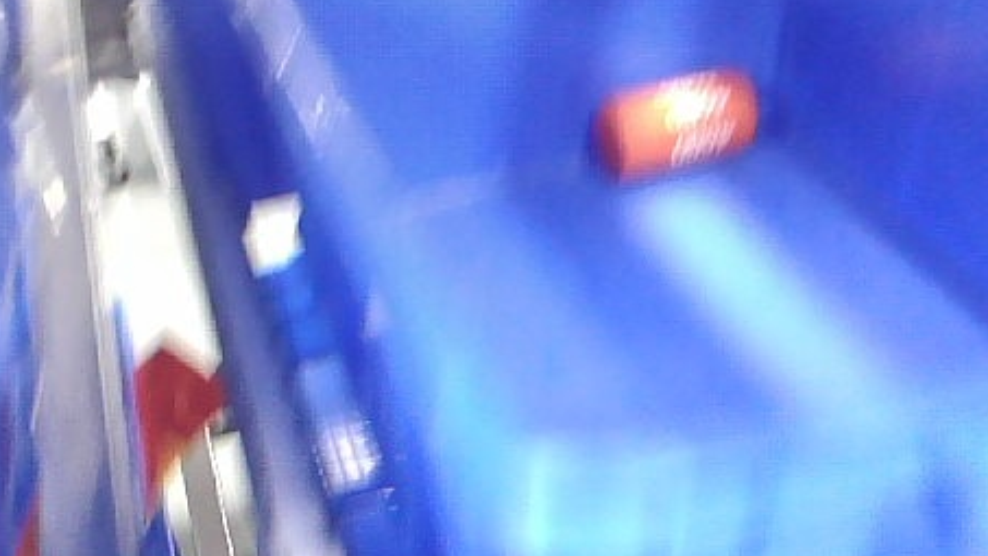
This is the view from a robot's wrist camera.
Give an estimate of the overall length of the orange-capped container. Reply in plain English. Around 9.5 cm, longest side.
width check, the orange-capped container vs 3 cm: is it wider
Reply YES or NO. YES
